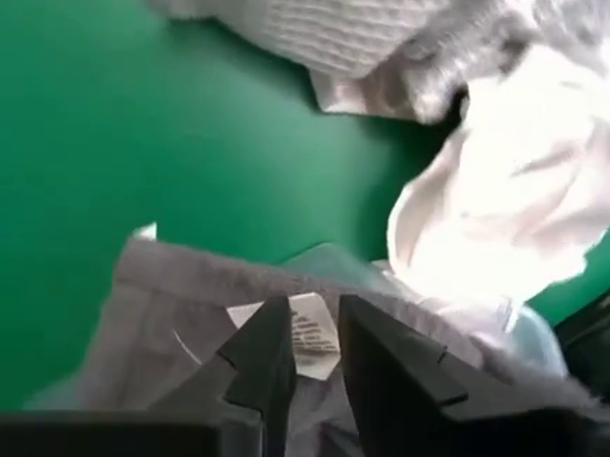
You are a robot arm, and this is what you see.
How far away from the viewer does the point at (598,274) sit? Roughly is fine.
The point at (598,274) sits about 32 cm away.
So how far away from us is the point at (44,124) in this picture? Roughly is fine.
About 22 cm from the camera.
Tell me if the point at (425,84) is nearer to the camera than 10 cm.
No.
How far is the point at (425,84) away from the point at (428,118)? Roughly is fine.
The distance is about 2 cm.
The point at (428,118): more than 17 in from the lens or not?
No.
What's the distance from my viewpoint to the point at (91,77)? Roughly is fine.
22 cm from the camera.
